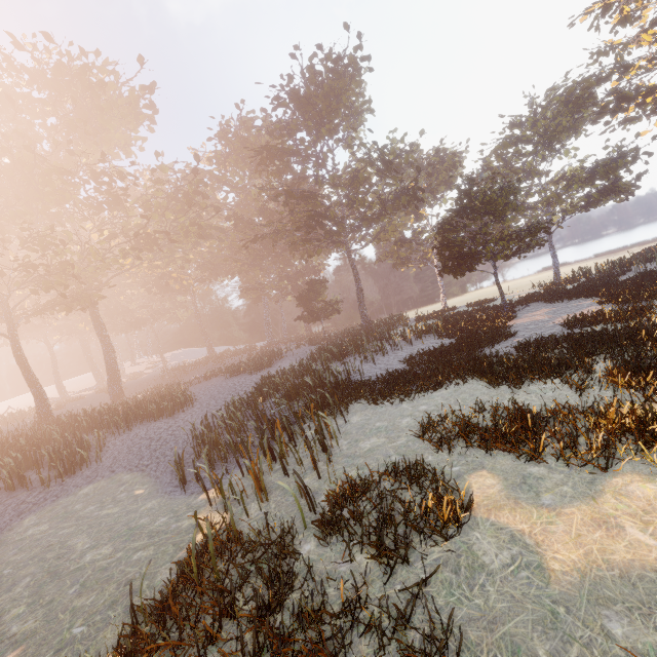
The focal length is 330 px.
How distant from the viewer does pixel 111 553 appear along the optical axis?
7492 millimetres

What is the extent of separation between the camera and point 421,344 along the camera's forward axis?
20.5 metres

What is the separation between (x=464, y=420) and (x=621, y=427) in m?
2.98

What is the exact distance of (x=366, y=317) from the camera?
36688mm

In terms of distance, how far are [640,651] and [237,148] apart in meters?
53.6

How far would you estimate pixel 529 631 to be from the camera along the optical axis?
344 cm

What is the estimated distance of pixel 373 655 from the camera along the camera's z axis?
366 centimetres

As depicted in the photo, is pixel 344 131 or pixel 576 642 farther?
pixel 344 131

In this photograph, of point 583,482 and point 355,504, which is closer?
point 583,482

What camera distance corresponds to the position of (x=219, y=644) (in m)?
4.38

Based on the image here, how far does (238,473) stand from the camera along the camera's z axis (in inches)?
408

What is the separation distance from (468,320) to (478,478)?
18200mm

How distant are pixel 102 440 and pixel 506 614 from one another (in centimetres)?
2211

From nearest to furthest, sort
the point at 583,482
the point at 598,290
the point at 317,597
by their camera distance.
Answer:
the point at 317,597, the point at 583,482, the point at 598,290

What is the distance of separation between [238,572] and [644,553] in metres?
5.46

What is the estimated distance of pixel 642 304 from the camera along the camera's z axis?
13305 mm

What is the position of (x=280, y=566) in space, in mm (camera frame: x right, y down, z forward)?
(-725, 3612, 4992)

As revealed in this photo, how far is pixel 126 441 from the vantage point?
18.3 meters

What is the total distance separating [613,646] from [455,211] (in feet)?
69.0

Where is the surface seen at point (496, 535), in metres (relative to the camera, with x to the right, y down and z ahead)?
(2.42, 2.99, 4.74)

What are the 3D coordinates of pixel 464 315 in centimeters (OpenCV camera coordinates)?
(1000, -94, 2414)

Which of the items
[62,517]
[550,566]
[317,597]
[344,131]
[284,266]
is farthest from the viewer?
[284,266]

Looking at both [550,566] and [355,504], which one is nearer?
[550,566]
